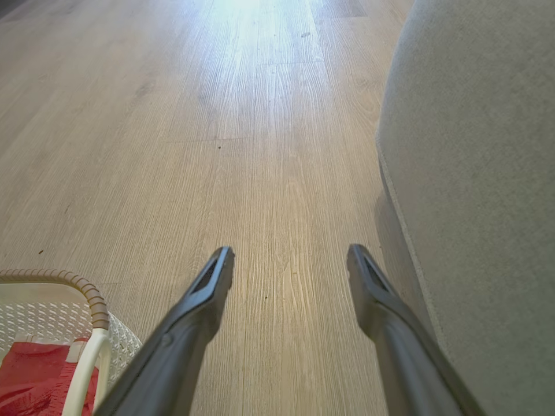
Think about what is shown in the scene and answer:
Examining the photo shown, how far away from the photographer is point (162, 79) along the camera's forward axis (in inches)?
30.75

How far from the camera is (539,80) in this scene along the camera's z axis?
0.135 m

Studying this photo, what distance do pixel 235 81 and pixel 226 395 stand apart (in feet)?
2.251

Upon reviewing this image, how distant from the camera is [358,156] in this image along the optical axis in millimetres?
540

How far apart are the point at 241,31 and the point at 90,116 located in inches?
21.51

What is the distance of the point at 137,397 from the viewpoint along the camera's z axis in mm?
63

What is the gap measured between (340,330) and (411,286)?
0.108m

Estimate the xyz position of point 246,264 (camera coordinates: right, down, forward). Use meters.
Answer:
(-0.045, 0.083, 0.423)

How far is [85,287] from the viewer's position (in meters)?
0.251

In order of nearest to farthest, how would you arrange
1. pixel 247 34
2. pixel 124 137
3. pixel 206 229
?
pixel 206 229 → pixel 124 137 → pixel 247 34

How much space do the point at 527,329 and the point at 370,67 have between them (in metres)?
0.746

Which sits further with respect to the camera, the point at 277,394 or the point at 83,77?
the point at 83,77

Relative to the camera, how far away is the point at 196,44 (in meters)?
0.908

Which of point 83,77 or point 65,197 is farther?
point 83,77

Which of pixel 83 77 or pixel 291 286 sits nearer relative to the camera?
pixel 291 286

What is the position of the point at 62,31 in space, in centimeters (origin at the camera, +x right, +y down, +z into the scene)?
(-81.0, -66.5, 107.3)

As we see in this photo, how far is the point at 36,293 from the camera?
0.266 metres

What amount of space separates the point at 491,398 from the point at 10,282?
384mm

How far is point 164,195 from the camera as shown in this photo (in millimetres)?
519

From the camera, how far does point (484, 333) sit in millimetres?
173

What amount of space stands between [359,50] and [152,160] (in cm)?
63.4

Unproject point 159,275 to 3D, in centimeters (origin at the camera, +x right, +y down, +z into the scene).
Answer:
(-17.2, 10.0, 42.3)

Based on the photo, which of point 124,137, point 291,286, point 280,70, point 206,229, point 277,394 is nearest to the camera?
point 277,394
